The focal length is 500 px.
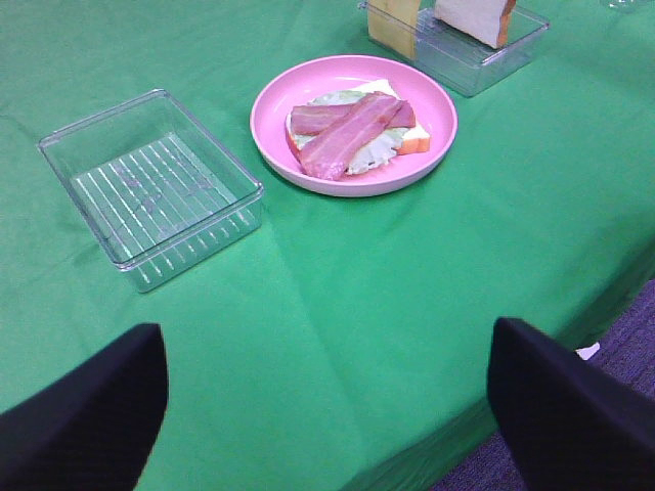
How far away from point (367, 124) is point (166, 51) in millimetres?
319

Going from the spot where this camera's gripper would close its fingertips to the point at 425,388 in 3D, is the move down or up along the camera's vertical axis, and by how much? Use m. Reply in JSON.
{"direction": "down", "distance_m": 0.087}

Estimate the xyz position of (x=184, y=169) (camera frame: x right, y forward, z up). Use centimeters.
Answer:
(-14.3, 51.5, 5.5)

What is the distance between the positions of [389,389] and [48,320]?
0.27 meters

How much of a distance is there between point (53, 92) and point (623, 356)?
1165 millimetres

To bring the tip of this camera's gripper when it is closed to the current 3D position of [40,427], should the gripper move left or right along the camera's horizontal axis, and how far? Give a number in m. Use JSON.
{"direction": "left", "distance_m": 0.042}

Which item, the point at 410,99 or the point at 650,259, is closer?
the point at 650,259

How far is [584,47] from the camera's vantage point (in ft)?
2.11

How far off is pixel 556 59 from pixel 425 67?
165 mm

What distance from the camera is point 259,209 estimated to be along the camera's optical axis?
447 mm

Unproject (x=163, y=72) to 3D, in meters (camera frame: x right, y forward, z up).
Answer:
(-0.201, 0.630, 0.188)

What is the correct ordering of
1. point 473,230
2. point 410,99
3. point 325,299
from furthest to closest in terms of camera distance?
point 410,99 > point 473,230 > point 325,299

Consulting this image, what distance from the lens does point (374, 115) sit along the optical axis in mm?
509

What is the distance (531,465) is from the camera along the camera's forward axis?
0.332 feet

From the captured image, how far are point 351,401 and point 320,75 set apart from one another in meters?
0.37

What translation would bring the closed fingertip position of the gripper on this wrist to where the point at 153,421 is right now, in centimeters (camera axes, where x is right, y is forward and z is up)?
(-3.8, -1.0, -1.2)

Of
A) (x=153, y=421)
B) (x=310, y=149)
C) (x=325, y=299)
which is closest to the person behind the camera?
(x=153, y=421)

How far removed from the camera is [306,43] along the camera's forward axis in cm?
66.8

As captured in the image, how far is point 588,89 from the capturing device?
589 mm

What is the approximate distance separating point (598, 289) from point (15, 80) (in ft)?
2.22

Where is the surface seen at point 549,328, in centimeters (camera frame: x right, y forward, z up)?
(17.4, 39.6, -8.2)

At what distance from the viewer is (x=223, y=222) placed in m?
0.43

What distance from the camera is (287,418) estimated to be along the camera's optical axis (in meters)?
0.35

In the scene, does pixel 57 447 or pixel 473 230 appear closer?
pixel 57 447

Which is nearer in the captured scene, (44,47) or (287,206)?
(287,206)

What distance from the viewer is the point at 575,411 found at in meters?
0.09

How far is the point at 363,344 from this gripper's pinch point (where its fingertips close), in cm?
27.5
